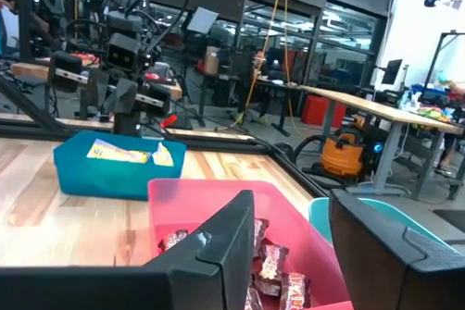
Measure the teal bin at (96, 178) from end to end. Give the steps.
True span ≈ 17.7 cm
Edge pixels: (54, 161), (180, 170)
Apparent span = √((180 − 54)² + (170 − 161)²) = 126 px
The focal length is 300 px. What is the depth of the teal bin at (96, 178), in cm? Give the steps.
Depth = focal length × true span / apparent span = 300 × 17.7 / 126 = 42.1 cm
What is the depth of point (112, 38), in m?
0.50
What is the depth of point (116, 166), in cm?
44.5
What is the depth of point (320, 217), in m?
0.42
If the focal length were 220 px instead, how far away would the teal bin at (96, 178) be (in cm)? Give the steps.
Depth = focal length × true span / apparent span = 220 × 17.7 / 126 = 30.9 cm
